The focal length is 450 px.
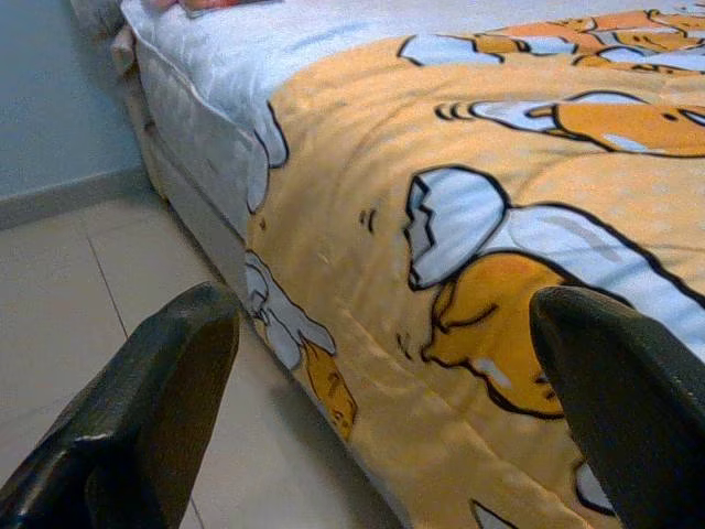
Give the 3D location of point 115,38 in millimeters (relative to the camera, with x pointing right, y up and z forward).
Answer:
(-553, 514, 1034)

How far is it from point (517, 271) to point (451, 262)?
55mm

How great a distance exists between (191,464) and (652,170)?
0.390 meters

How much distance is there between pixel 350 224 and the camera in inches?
18.03

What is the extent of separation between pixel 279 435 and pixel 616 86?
740 mm

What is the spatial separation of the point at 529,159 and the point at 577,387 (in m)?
0.320

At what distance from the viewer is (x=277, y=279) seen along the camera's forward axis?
0.627 metres

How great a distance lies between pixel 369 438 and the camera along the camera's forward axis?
51.2 centimetres

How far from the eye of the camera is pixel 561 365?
9.5cm

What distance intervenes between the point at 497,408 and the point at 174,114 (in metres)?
0.875

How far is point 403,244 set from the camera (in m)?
0.394

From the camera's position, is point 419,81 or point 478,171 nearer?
point 478,171

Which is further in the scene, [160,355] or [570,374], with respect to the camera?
[570,374]

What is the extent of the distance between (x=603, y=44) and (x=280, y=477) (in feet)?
2.763

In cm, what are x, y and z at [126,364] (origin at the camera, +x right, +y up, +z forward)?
(-3.4, -1.6, 6.8)

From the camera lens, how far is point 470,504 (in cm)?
37.0

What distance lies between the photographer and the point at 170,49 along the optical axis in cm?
87.2

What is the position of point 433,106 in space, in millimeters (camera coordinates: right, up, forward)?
(84, 159, 465)

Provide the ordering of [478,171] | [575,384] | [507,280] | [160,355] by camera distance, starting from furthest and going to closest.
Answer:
1. [478,171]
2. [507,280]
3. [575,384]
4. [160,355]

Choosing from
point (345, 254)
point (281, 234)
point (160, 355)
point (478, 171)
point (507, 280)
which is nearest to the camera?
point (160, 355)

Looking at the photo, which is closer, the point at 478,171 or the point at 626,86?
the point at 478,171

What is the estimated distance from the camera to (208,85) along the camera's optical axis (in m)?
0.732

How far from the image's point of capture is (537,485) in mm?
305
